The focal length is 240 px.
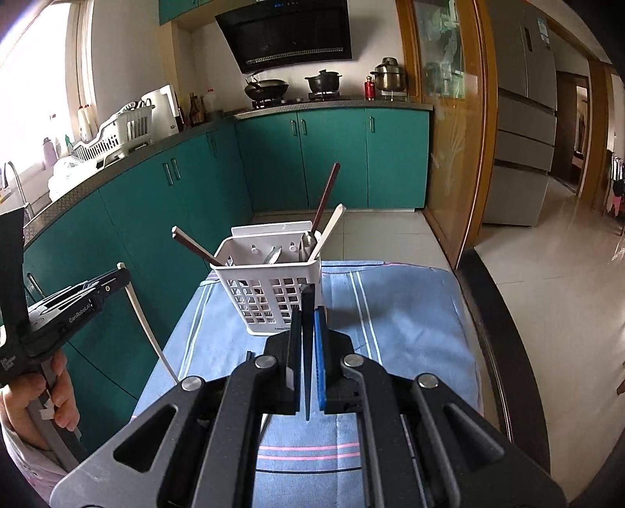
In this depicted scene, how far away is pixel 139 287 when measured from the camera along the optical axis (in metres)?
0.687

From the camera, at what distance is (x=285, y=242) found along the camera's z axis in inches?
13.67

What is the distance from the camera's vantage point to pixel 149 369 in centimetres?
68.0

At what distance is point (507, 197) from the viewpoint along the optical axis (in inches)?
48.12

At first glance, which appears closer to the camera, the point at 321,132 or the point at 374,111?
the point at 374,111

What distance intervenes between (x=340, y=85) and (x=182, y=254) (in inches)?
65.10

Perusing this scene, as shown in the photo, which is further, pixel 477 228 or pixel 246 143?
pixel 246 143

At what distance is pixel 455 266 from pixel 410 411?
4.180 ft

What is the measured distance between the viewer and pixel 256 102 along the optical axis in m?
1.436

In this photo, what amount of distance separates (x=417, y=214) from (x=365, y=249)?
1.963ft

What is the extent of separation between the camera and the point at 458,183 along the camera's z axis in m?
1.020

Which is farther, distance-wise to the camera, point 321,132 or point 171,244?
point 321,132

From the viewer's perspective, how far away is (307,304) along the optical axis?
119mm

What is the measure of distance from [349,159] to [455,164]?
0.676 meters

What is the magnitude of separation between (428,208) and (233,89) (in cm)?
180.5

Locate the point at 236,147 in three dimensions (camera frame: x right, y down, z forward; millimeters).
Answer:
(-476, -698, 1414)

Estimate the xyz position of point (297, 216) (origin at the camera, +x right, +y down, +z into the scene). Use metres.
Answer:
(-0.082, -0.268, 1.698)

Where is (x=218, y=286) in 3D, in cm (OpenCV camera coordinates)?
(-19.3, 6.9, 48.7)

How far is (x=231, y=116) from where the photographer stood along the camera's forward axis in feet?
4.265

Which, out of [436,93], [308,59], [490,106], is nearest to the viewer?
[490,106]

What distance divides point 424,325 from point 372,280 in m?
0.132

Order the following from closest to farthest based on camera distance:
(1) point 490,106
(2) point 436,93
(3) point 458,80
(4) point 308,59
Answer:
1. (1) point 490,106
2. (3) point 458,80
3. (2) point 436,93
4. (4) point 308,59

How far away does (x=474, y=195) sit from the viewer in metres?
0.869
